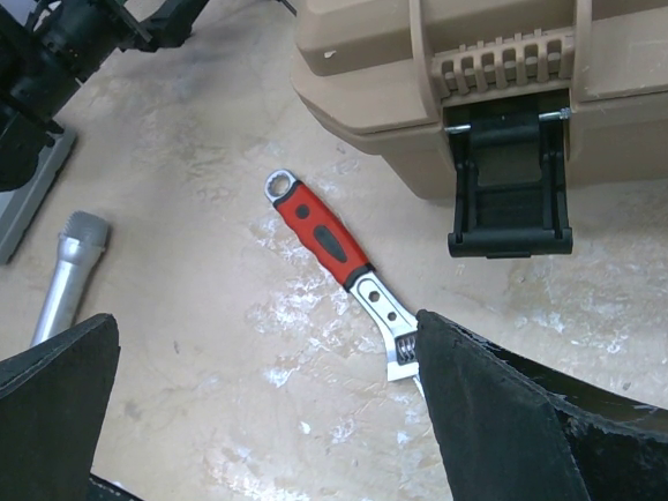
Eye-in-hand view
Prompt: If the red-handled wrench at (310, 221) stays put and the silver microphone at (83, 236) is nudged sideways toward it, is the silver microphone at (83, 236) nudged left or right?
Response: Right

Prompt: After the wrist spins the camera half a turn around its viewing axis, where would the silver microphone at (83, 236) be relative to the red-handled wrench at (310, 221): left or right?
Response: Right

